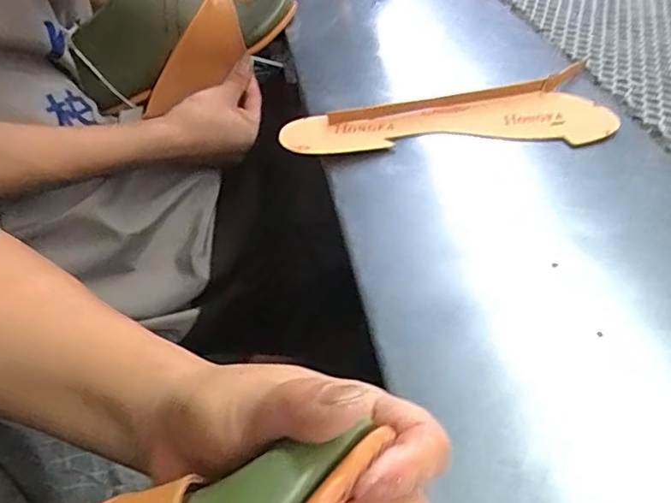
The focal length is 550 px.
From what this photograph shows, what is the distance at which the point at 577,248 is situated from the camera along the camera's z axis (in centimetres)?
31.9

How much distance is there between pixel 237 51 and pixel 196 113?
9.1 centimetres

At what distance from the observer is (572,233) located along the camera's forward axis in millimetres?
327

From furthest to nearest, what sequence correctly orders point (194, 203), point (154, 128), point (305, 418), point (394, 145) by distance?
point (194, 203), point (154, 128), point (394, 145), point (305, 418)

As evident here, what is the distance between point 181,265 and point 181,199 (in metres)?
0.067

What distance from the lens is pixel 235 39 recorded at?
0.579m

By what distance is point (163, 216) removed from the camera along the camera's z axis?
1.846 ft

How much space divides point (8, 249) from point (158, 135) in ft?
0.788

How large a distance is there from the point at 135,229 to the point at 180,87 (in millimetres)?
160

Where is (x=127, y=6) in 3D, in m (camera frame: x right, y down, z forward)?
(-0.207, -0.244, 0.563)

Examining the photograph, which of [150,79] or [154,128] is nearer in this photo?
[154,128]

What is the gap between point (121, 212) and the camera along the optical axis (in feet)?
1.738

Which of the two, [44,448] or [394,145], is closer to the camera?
[44,448]

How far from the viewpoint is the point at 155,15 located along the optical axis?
22.23 inches

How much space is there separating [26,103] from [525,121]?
1.487 feet

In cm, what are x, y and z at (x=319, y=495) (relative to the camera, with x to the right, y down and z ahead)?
(-0.4, 6.6, 15.1)

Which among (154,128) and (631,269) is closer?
(631,269)

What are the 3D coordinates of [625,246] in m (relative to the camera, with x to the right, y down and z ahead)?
(0.168, -0.003, 0.312)

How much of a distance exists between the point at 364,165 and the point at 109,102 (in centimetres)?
36.0

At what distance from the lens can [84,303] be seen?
289mm

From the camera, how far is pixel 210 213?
58.9 centimetres

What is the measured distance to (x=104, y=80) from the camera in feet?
1.967

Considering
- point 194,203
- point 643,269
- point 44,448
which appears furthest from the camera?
point 194,203
